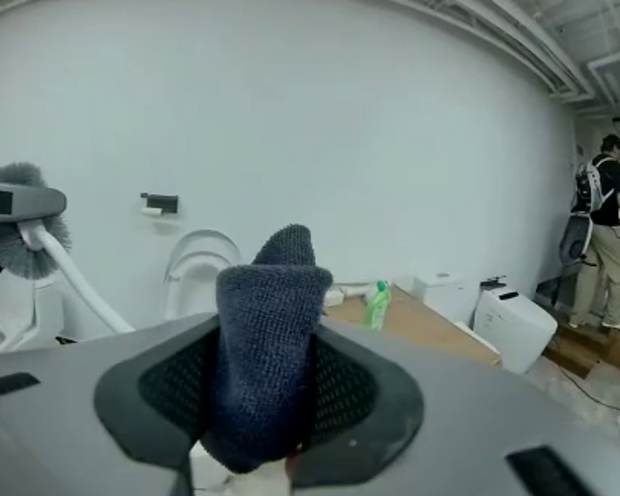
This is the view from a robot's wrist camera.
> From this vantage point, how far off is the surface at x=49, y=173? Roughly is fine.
about 736 millimetres
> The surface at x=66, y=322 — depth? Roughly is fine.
about 970 millimetres
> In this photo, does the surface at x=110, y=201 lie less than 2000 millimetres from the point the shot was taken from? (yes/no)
yes
